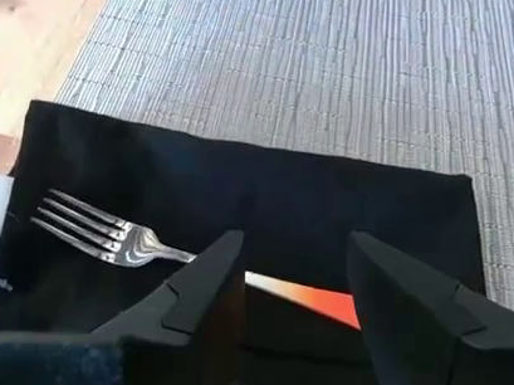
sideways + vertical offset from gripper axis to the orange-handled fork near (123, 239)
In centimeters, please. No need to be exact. left: 7 and down: 4
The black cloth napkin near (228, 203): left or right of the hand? left
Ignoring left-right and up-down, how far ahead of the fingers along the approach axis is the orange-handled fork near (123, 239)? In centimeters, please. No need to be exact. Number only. 8
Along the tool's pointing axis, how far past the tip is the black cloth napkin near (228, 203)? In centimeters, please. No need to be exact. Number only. 10
